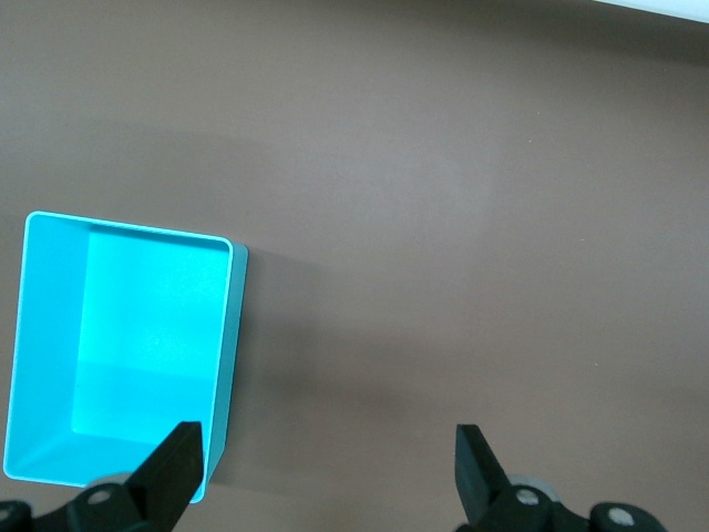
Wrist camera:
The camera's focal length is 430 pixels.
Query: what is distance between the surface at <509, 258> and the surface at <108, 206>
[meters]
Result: 0.562
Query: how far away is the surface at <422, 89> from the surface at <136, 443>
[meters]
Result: 0.639
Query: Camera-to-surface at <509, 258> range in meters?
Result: 0.594
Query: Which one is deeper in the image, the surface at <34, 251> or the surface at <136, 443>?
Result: surface at <136, 443>
